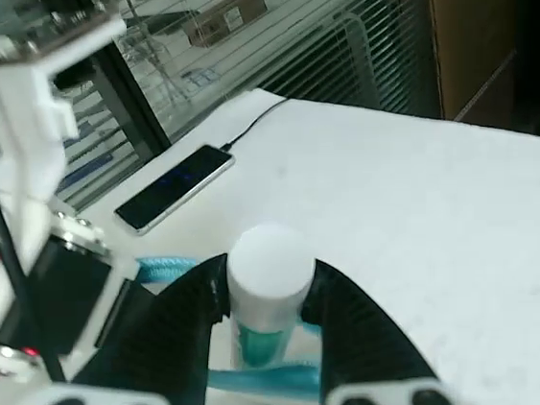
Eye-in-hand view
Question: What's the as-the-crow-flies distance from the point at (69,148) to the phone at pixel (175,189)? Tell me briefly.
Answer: I'd say 18.5 cm.

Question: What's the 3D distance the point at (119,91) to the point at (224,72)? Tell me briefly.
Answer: About 20.0 cm.

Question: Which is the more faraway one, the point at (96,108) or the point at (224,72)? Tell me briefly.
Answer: Probably the point at (224,72).

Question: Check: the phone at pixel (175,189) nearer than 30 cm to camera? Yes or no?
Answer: no

